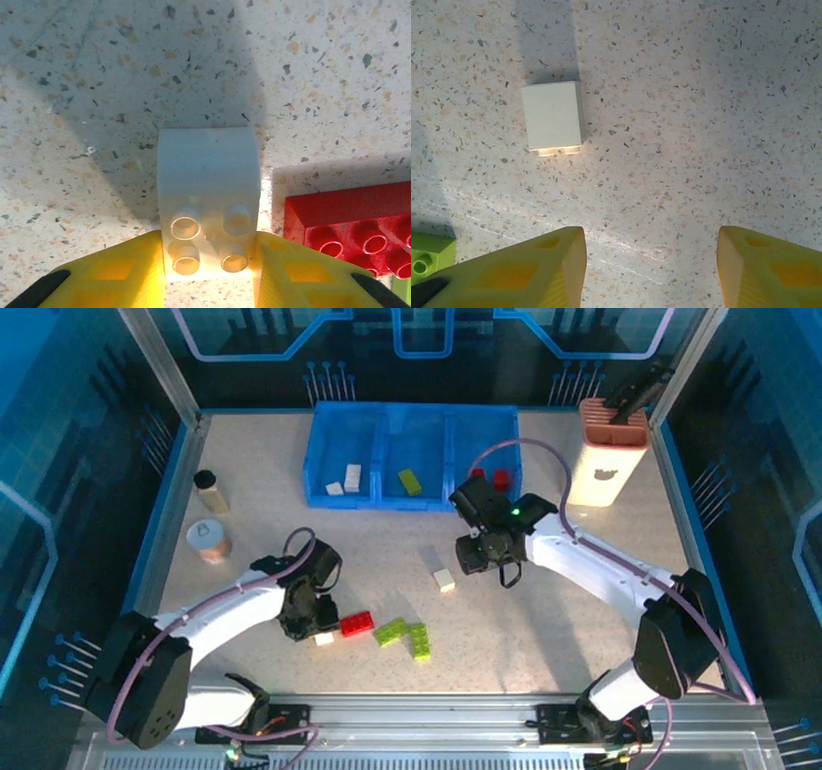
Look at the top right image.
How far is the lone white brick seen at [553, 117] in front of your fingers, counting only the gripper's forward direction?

10.4 cm

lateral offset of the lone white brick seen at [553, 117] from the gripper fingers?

left: 5.6 cm

